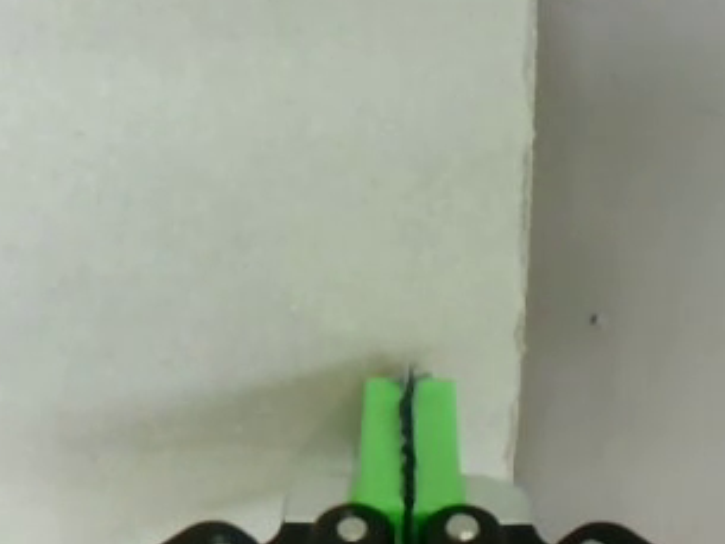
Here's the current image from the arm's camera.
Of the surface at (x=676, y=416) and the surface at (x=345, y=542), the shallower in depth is the surface at (x=345, y=542).
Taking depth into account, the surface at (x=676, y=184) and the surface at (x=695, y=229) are 13 mm apart.
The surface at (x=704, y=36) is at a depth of 180 mm.
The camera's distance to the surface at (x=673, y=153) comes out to 192 mm.
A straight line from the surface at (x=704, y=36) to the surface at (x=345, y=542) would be 141 mm long.
